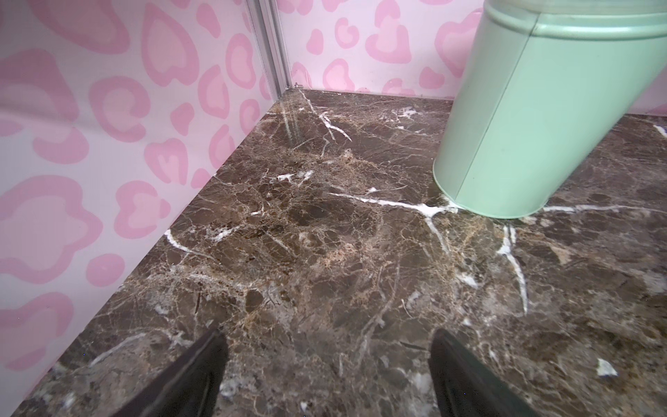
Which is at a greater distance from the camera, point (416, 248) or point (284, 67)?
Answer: Point (284, 67).
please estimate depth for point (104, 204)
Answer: 23.8 cm.
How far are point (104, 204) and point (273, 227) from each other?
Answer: 17.4 cm.
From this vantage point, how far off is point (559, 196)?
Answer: 22.0 cm.
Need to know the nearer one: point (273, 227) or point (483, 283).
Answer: Point (483, 283).
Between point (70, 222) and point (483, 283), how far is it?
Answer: 36.5 cm.
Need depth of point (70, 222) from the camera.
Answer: 21.7 cm.
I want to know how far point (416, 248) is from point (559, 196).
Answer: 14.8 cm.
